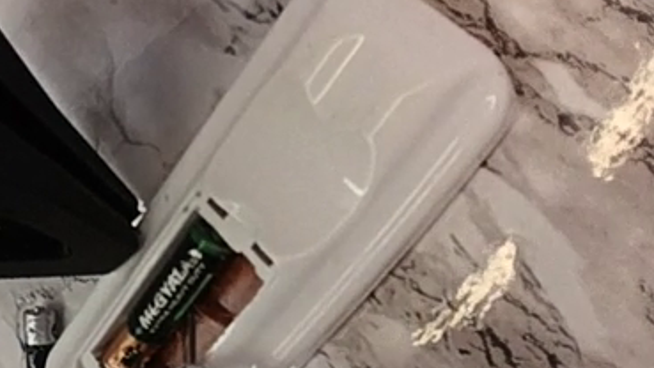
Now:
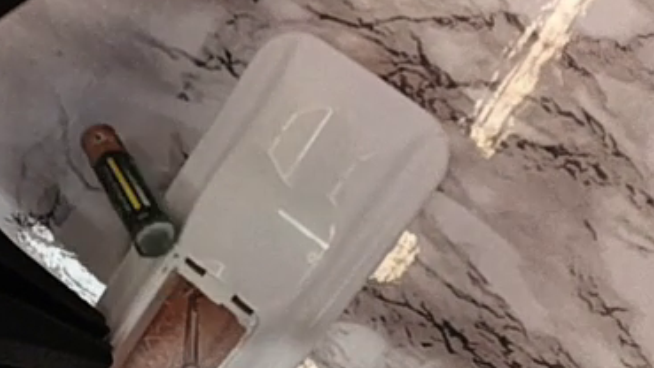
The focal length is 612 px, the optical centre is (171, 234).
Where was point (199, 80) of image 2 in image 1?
[247, 34]
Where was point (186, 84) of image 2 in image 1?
[235, 37]
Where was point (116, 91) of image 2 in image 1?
[163, 41]
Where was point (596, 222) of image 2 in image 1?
out of view
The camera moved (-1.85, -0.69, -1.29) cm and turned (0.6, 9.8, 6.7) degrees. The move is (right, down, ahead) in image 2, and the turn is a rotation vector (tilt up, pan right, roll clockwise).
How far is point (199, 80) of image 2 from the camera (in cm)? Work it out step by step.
In image 1: (247, 34)
Lens distortion: too large to triangulate
Depth by eye ≈ 15.2 cm
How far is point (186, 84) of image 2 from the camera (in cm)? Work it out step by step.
In image 1: (235, 37)
Lens distortion: too large to triangulate
Depth by eye ≈ 15.3 cm
